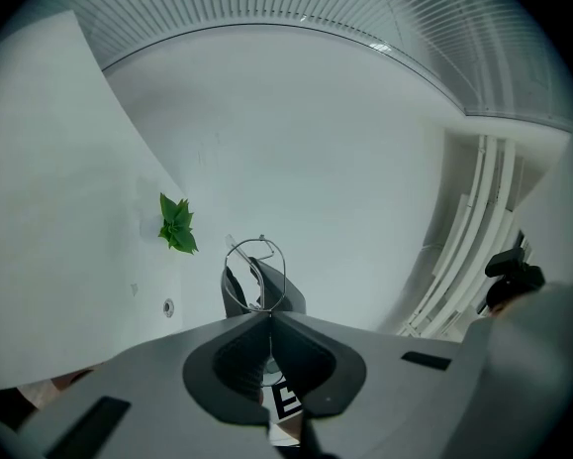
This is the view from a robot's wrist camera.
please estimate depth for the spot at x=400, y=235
499 millimetres
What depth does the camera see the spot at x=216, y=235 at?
392 millimetres
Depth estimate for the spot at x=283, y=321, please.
84 millimetres
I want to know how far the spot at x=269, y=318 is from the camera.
92 millimetres
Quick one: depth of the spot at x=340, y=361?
47 millimetres
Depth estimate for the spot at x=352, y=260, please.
477 millimetres
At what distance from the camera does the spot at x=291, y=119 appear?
358 millimetres
